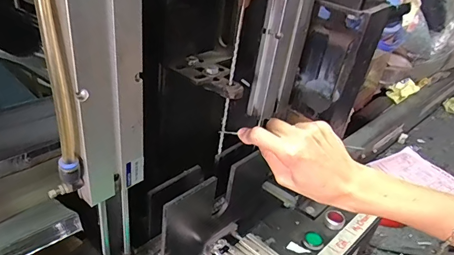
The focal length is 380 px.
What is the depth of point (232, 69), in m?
0.374
